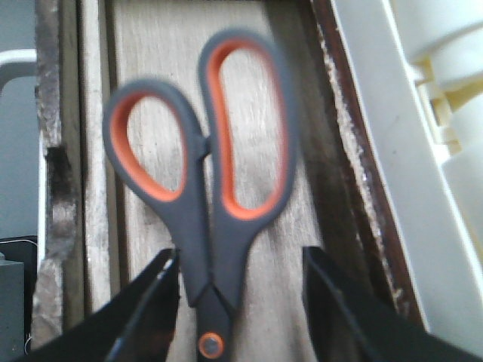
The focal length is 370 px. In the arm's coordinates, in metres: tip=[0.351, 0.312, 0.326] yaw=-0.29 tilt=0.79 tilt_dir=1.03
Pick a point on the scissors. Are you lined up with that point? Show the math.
Scissors: pixel (198, 227)
Going straight down, the gripper lands at: (241, 276)
Error right in the picture: about -0.014 m
Error up in the picture: about 0.017 m
Picture right, in the arm's axes = (cos(yaw), sin(yaw)) = (cos(-0.29), sin(-0.29)) = (0.958, -0.286)
Picture up, in the arm's axes = (-sin(yaw), cos(yaw)) = (0.286, 0.958)
Move = error right * picture right + error up * picture up = -0.014 * (0.958, -0.286) + 0.017 * (0.286, 0.958) = (-0.009, 0.020) m
Target = tip + move = (0.351, 0.312) + (-0.009, 0.020) = (0.342, 0.332) m
Length of the move = sqrt((-0.009)^2 + 0.020^2) = 0.022 m
Lined up (within 0.02 m)? 0.022 >= 0.02, so no
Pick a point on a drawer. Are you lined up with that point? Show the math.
Drawer: pixel (162, 53)
Going straight down, the gripper lands at: (241, 276)
Error right in the picture: about -0.030 m
Error up in the picture: about 0.146 m
Picture right, in the arm's axes = (cos(yaw), sin(yaw)) = (cos(-0.29), sin(-0.29)) = (0.958, -0.286)
Picture up, in the arm's axes = (-sin(yaw), cos(yaw)) = (0.286, 0.958)
Move = error right * picture right + error up * picture up = -0.030 * (0.958, -0.286) + 0.146 * (0.286, 0.958) = (0.013, 0.148) m
Target = tip + move = (0.351, 0.312) + (0.013, 0.148) = (0.364, 0.460) m
Length of the move = sqrt(0.013^2 + 0.148^2) = 0.149 m
Lined up (within 0.02 m)? 0.149 >= 0.02, so no
